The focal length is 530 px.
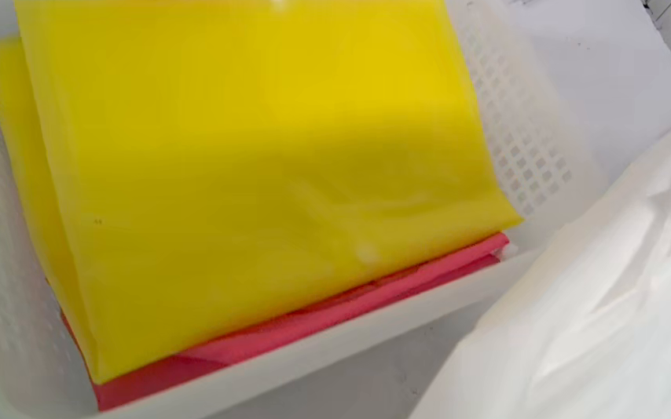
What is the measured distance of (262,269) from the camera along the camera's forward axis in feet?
0.938

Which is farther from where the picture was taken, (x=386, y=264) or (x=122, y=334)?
(x=386, y=264)

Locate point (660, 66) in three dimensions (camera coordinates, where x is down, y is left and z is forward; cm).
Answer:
(-18.4, -44.1, 64.5)

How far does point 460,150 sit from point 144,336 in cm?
22.2

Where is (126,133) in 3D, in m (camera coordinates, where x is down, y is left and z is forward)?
(-0.035, 0.098, 0.289)

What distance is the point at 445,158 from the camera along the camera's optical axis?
0.358m

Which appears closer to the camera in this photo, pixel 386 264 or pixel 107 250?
pixel 107 250

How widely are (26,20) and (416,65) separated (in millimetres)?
216

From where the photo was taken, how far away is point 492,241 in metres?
0.349

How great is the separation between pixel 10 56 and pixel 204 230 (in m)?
0.126

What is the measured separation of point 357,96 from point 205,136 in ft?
0.316

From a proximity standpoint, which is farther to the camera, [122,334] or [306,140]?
[306,140]

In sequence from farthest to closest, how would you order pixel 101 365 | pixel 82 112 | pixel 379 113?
1. pixel 379 113
2. pixel 82 112
3. pixel 101 365

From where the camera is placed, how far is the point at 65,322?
0.290 metres

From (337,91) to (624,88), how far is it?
44.4 cm

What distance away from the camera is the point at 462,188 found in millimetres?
358

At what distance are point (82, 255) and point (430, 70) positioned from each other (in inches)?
9.30

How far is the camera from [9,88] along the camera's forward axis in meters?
0.301

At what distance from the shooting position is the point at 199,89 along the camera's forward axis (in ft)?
1.010

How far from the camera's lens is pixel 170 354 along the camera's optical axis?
0.262 meters

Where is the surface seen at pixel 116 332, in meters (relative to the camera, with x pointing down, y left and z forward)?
(0.051, 0.091, 0.256)

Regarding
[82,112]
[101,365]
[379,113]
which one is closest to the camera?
[101,365]

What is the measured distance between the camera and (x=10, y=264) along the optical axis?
0.895 ft
